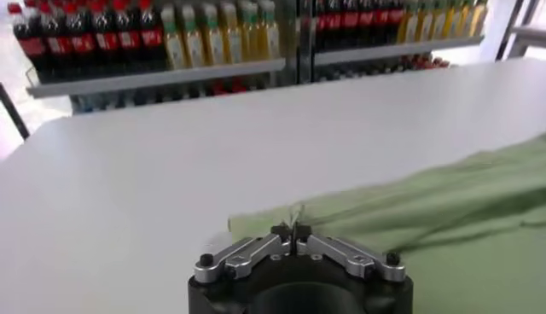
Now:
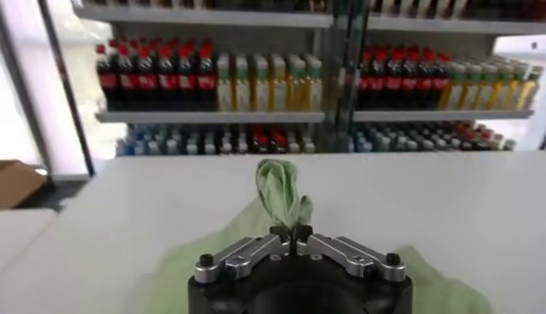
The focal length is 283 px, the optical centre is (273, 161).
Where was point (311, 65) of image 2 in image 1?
[264, 7]
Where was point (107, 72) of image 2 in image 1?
[30, 37]
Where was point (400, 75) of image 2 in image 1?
[356, 10]
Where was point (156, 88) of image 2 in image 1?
[94, 50]
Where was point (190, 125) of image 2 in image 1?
[144, 88]
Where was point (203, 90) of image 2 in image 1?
[149, 47]
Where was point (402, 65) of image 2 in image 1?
[357, 0]
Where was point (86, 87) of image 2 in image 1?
[12, 65]
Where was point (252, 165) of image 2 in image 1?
[214, 106]
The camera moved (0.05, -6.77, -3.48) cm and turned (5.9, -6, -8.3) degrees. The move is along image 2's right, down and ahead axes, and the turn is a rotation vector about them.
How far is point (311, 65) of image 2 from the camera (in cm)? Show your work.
In image 1: (264, 7)
Lens distortion: small
Corrected for the turn = (264, 7) rotated by (-5.9, 6, 8.3) degrees = (313, 44)
Disparity in y = 44 - 65 = -21 px
Pixels from centre = 44 - 161 = -117 px
Depth = (focal length * move down - pixels from centre * move ahead) / disparity = (283 * (-6.77) - (-117) * (-3.48)) / (-21) = (-1915.91 - 407.16) / (-21) = -2323.07 / (-21) = 110.6 cm
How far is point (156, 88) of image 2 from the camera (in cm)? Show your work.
In image 1: (94, 50)
Lens distortion: small
Corrected for the turn = (94, 50) rotated by (-5.9, 6, 8.3) degrees = (152, 67)
Disparity in y = 67 - 88 = -21 px
Pixels from centre = 67 - 161 = -94 px
Depth = (focal length * move down - pixels from centre * move ahead) / disparity = (283 * (-6.77) - (-94) * (-3.48)) / (-21) = (-1915.91 - 327.12) / (-21) = -2243.03 / (-21) = 106.8 cm
